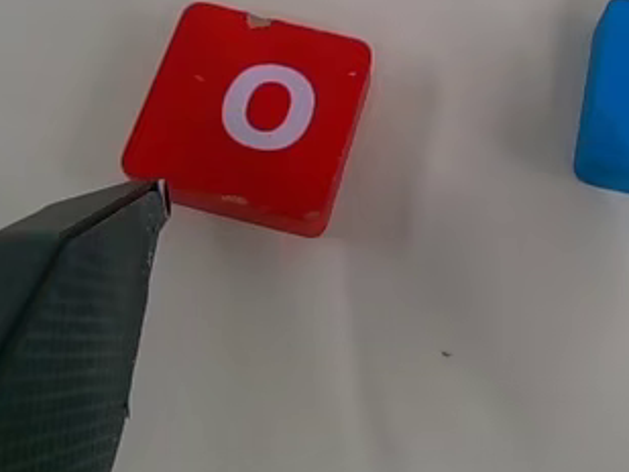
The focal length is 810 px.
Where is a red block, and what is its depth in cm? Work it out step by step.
Location: (247, 121)
Opposite edges: (151, 90), (352, 143)
Span in the image = sqrt((352 - 151)^2 + (143 - 90)^2) = 208 px
Physical span ≈ 3.4 cm
Depth = focal length * physical span / span in the image = 810 * 3.4 / 208 = 13.2 cm
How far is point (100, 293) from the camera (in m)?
0.081
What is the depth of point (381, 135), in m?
0.144
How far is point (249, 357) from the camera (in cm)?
12.6
